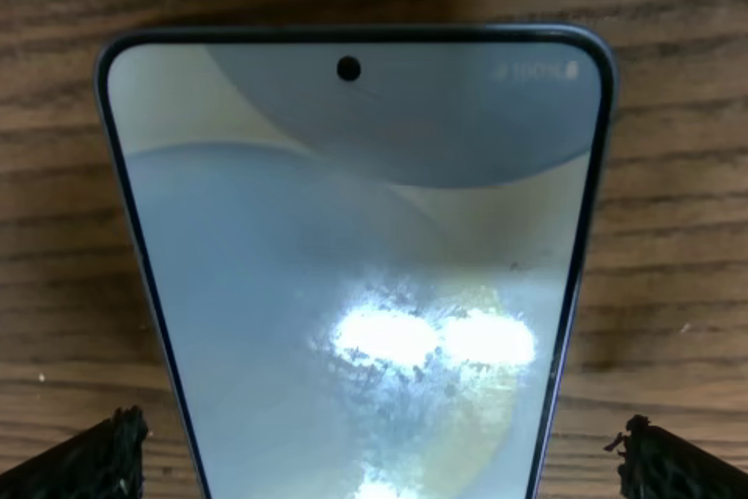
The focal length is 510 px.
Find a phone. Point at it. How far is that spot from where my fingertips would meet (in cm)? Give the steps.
Where the fingertips would meet: at (382, 447), depth: about 9.5 cm
Phone: at (360, 164), depth: about 7.9 cm
Ahead = object depth - fingertip depth = 7.9 - 9.5 = -1.6 cm
Right of the fingertips: about -0.3 cm
Down from the fingertips: about -5.0 cm
Straight-line distance = sqrt(ahead^2 + right^2 + down^2) = sqrt((-1.6)^2 + (-0.3)^2 + (-5.0)^2) = 5.3 cm
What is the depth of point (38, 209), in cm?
9.1
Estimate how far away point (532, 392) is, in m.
0.10
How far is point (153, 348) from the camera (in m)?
0.11
